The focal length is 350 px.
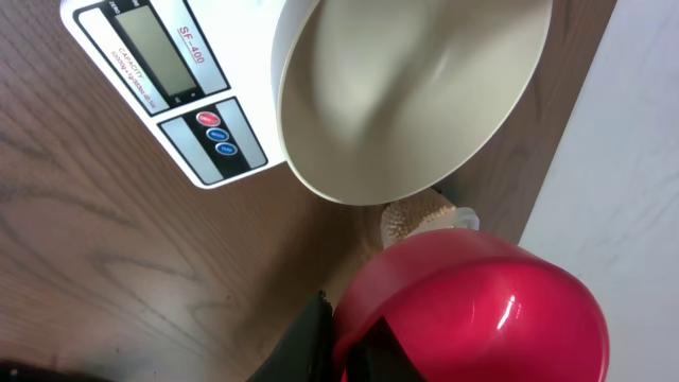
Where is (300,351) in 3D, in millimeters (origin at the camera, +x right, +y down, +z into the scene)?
(-8, 29, 63)

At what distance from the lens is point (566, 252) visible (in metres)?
0.64

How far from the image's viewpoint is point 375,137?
10.53 inches

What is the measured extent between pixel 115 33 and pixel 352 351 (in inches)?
8.06

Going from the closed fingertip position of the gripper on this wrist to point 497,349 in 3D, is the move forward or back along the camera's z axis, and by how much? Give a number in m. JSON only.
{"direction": "forward", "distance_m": 0.018}

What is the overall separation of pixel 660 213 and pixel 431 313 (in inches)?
19.63

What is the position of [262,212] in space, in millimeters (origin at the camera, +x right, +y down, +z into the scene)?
(-82, 21, 352)

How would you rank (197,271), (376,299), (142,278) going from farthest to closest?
(197,271) > (142,278) > (376,299)

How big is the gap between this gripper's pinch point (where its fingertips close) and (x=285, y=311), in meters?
0.46

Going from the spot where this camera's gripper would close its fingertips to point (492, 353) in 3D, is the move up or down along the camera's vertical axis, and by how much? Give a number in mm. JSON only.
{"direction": "down", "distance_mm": 20}

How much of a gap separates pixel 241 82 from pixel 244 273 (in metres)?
0.25

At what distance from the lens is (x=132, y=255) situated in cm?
31.5

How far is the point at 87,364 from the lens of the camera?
1.314 ft

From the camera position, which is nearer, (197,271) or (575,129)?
(197,271)

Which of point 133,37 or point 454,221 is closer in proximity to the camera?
point 133,37

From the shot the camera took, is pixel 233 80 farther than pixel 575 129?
No

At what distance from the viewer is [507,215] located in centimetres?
63.6

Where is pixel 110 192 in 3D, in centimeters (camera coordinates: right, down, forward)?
(-17.9, 0.1, 26.3)

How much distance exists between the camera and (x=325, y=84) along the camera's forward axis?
0.23 metres

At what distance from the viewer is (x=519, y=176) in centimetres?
54.6

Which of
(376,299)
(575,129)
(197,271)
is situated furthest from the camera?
(575,129)

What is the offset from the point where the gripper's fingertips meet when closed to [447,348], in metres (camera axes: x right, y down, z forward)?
(0.036, 0.019, 0.020)

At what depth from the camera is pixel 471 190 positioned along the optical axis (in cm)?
50.7

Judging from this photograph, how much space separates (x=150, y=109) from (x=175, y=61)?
0.04 metres

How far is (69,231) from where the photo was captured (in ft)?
0.89

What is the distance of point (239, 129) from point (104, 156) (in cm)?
9.6

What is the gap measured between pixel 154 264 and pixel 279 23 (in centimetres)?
27.6
